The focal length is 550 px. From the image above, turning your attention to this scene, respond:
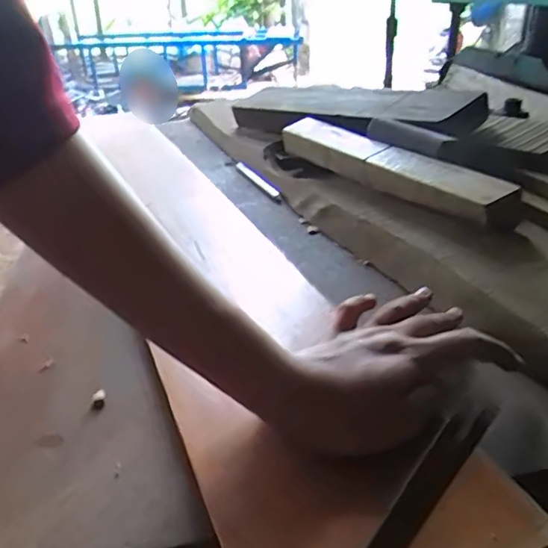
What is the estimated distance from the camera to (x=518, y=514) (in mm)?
235

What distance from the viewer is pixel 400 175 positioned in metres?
0.489

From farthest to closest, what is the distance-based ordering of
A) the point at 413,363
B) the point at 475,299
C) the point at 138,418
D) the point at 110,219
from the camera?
the point at 475,299 → the point at 138,418 → the point at 413,363 → the point at 110,219

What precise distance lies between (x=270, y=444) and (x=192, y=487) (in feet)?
0.138

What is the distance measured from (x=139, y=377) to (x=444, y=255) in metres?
0.236

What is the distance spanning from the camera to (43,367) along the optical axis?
0.357m

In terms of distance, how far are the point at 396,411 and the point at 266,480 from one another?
72 millimetres

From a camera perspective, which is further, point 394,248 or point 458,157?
point 458,157

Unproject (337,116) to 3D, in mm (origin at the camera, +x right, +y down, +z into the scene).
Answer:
(74, -184, 640)

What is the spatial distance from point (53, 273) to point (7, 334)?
82 millimetres

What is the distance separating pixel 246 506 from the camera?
0.803 feet

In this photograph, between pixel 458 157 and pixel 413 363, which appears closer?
pixel 413 363

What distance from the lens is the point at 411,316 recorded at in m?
0.329

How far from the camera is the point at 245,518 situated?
240 millimetres

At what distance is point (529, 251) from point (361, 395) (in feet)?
0.709

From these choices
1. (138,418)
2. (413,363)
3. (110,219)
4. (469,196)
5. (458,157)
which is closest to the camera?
(110,219)

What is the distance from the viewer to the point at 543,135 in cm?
53.9

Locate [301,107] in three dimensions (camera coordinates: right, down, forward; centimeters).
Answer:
(3.7, -21.9, 71.5)

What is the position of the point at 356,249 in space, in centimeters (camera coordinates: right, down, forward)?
(7.1, -2.1, 47.3)

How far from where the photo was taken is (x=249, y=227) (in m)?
0.522

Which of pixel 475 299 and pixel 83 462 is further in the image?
pixel 475 299

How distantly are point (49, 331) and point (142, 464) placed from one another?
0.524ft

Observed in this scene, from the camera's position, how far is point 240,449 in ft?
0.886
